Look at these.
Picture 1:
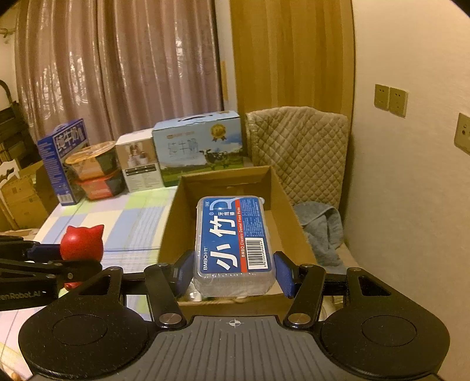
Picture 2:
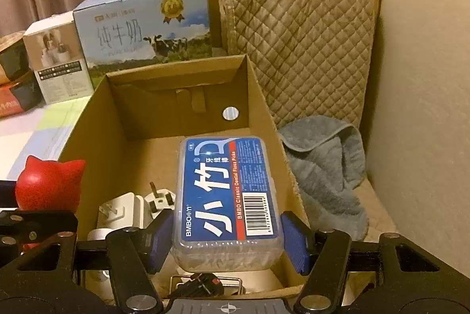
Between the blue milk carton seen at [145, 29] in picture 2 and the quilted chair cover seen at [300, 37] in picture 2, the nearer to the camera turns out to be the blue milk carton.
